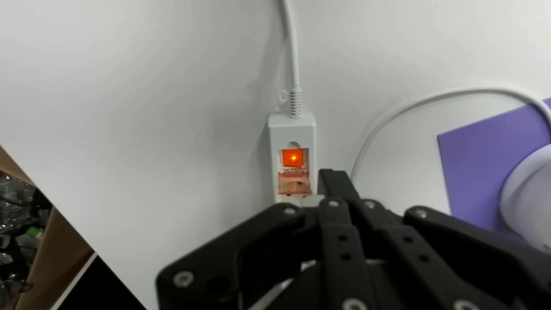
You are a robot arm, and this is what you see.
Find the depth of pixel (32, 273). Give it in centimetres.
Roughly 74.7 cm from the viewpoint.

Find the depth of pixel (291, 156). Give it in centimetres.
Roughly 34.2 cm from the viewpoint.

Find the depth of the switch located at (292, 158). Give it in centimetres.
Roughly 34.3 cm from the viewpoint.

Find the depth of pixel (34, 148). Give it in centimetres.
Roughly 37.1 cm from the viewpoint.

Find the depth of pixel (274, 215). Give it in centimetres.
Roughly 11.6 cm from the viewpoint.

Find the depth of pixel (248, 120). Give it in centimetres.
Roughly 35.5 cm from the viewpoint.

